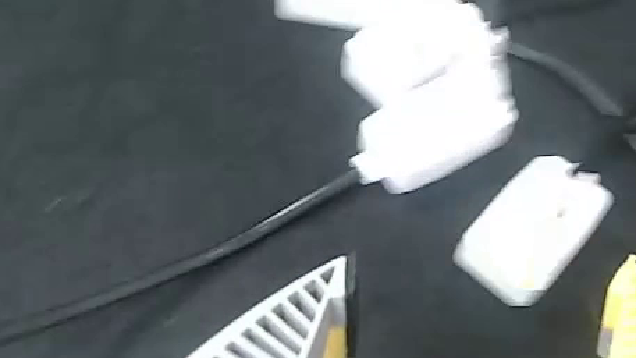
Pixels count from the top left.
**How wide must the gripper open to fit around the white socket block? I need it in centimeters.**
3.2 centimeters

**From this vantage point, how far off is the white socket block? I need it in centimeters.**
20.3 centimeters

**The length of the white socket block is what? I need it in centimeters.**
5.3 centimeters

